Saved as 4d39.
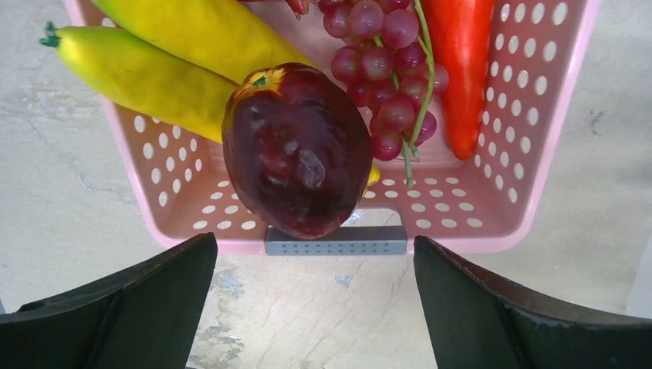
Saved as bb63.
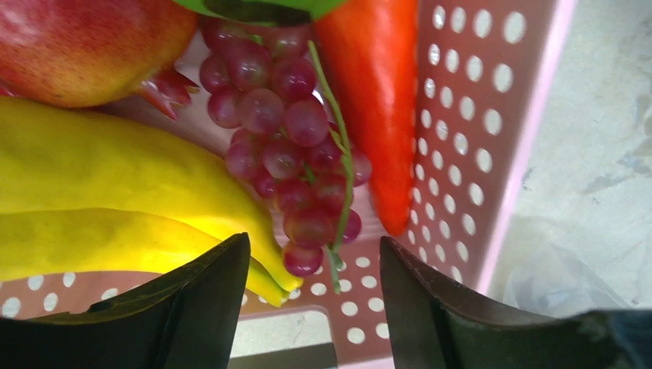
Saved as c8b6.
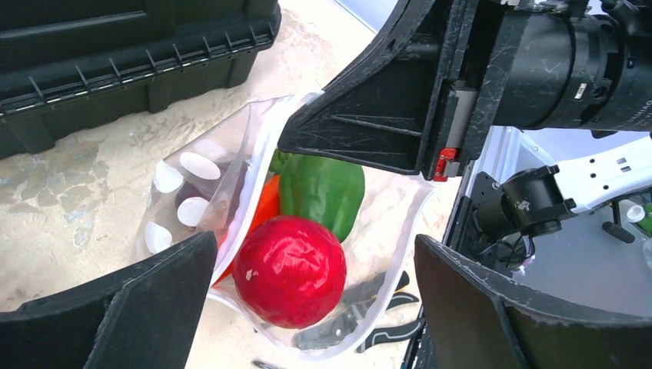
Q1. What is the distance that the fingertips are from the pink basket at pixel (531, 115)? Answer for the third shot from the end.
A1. 12.2 centimeters

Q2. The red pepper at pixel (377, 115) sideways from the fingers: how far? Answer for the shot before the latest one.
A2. 2.7 centimeters right

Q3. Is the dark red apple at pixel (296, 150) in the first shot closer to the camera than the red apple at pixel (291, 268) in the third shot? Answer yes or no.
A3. Yes

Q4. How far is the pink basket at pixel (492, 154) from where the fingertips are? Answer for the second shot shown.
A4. 8.0 centimeters

